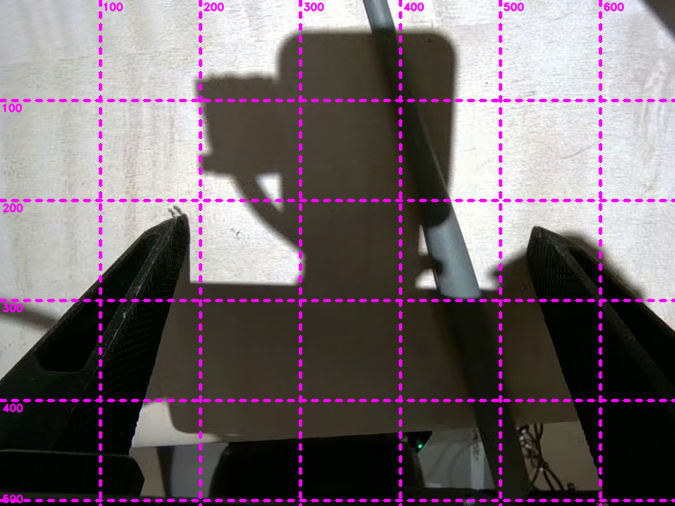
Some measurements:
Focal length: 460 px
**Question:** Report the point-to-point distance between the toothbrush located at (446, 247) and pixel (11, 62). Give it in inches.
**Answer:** 4.9

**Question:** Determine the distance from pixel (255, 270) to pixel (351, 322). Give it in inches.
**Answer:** 1.3

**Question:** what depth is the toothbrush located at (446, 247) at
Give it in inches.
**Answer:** 5.0

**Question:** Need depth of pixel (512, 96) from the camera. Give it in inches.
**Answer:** 4.6

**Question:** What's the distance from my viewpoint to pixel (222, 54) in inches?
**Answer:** 4.5

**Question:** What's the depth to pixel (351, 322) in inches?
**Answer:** 5.3

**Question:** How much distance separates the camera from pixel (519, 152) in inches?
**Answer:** 4.7

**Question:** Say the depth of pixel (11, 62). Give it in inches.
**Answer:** 4.5

